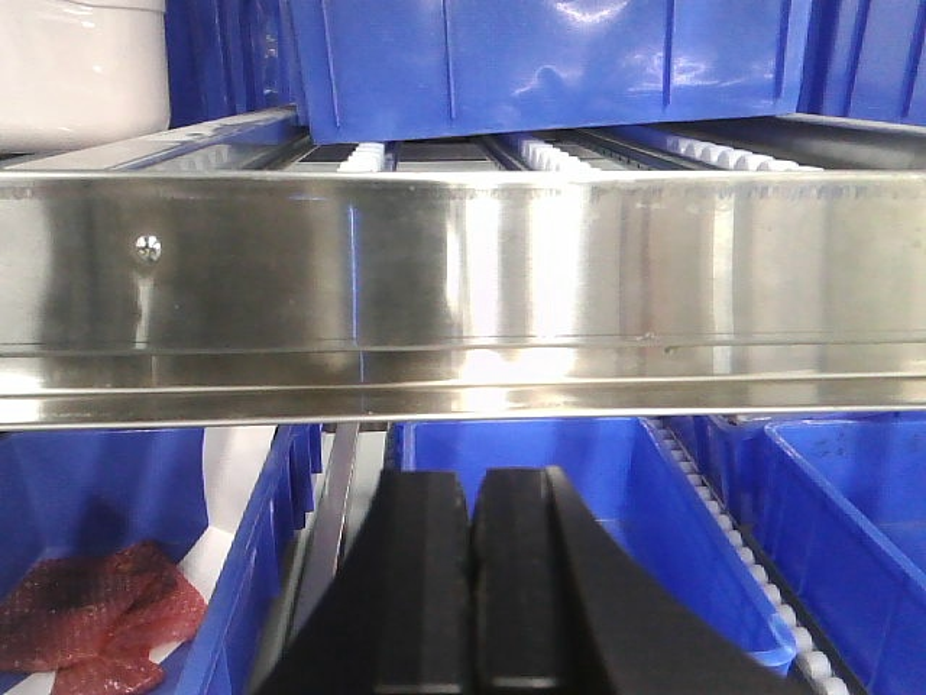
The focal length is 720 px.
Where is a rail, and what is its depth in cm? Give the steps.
Location: (463, 290)
Edge pixels: (462, 175), (463, 418)
Size in pixels = √((463 - 462)² + (418 - 175)²) = 243 px
Real size ≈ 9.4 cm
Distance from the camera = focal length × real size / size in pixels = 720 × 9.4 / 243 = 27.9 cm
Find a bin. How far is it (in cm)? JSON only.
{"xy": [81, 71], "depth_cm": 49.4}
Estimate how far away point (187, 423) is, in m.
0.28
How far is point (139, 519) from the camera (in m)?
0.89
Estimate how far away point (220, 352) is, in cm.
26.1
